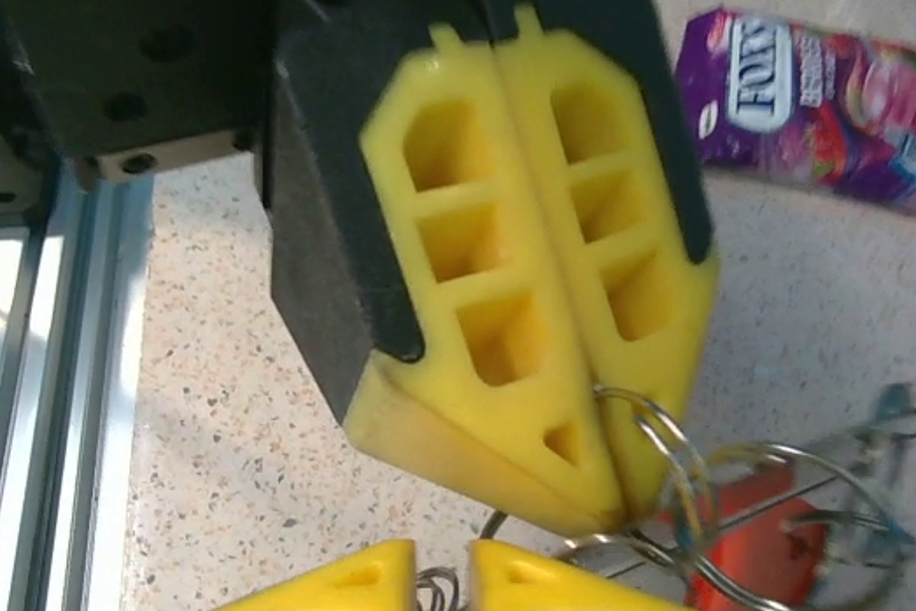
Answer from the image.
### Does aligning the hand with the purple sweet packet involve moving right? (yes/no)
yes

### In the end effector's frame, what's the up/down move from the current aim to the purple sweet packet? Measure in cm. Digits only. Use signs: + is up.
1.5

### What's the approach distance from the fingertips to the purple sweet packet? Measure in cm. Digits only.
31.8

